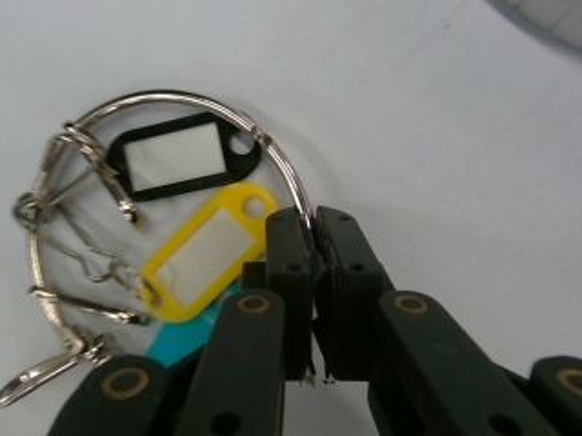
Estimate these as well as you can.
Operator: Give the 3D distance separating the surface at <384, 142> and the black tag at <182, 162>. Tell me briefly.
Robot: They're about 5.8 centimeters apart.
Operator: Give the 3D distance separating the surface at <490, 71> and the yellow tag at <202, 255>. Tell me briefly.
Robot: They're about 9.4 centimeters apart.
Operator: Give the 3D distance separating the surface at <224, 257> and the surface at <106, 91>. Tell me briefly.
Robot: They're about 6.3 centimeters apart.
